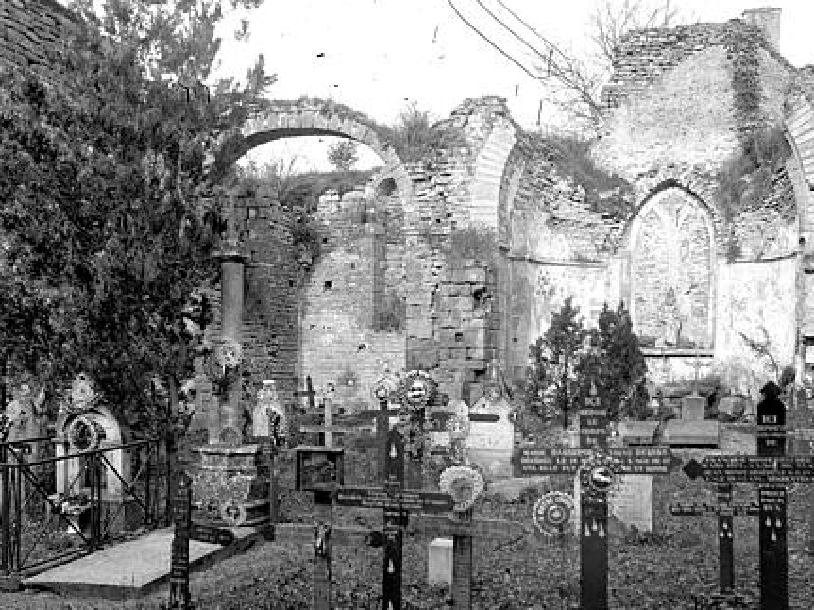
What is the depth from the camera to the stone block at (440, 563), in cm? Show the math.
Edges: (440, 537), (439, 589)
Real size parallel to the image plane: about 34.5 cm
Apparent size = sqrt((440 - 439)^2 + (589 - 537)^2) = 52 px
Focal length: about 980 px
Distance = focal length * real size / apparent size = 980 * 34.5 / 52 = 650.2 cm
